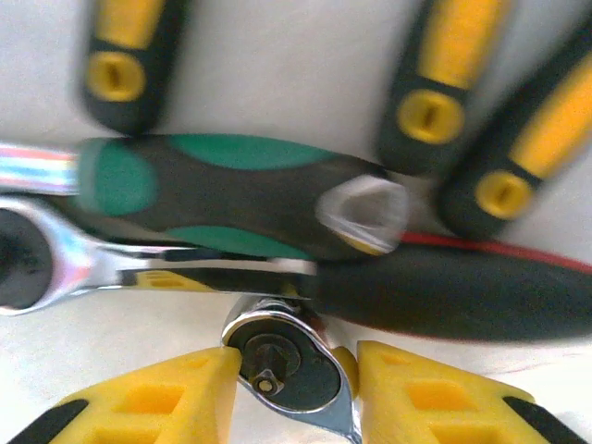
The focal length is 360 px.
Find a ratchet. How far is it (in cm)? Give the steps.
Location: (257, 196)
Edge pixels: (195, 243), (209, 134)
Span in the image = sqrt((209 - 195)**2 + (243 - 134)**2) = 110 px
Real span ~ 2.1 cm
Depth = focal length * real span / span in the image = 360 * 2.1 / 110 = 6.9 cm
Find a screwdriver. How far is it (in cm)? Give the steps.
Location: (535, 134)
Edge pixels: (504, 104), (568, 163)
Span in the image = sqrt((568 - 504)**2 + (163 - 104)**2) = 87 px
Real span ~ 1.5 cm
Depth = focal length * real span / span in the image = 360 * 1.5 / 87 = 6.2 cm
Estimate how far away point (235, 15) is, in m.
0.070
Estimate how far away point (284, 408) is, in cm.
8.8
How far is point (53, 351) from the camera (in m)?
0.104
